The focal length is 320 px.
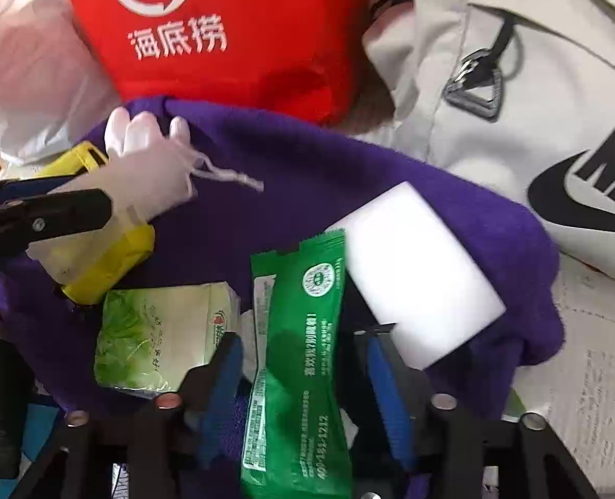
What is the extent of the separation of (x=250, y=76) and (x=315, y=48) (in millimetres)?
52

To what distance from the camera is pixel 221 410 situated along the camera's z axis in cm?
8.3

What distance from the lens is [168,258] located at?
7.24 inches

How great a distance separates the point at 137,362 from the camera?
0.13 m

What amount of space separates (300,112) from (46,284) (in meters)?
0.23

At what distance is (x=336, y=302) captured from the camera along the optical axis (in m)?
0.14

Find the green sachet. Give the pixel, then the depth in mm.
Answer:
(300, 373), 128 mm

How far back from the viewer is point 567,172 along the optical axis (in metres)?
0.12

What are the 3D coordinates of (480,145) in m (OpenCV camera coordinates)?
(0.094, -0.057, 0.148)

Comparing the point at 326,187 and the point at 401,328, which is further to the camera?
the point at 326,187

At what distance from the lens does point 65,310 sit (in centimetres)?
16.7

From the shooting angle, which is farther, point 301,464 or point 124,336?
point 124,336

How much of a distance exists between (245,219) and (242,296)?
0.05 meters

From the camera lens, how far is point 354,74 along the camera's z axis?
8.34 inches

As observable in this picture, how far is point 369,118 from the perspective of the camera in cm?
24.2

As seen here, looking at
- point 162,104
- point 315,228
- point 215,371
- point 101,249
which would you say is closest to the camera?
point 215,371

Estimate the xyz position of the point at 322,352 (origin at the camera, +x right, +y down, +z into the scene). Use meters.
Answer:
(0.006, 0.043, 0.129)

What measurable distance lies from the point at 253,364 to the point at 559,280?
0.632ft
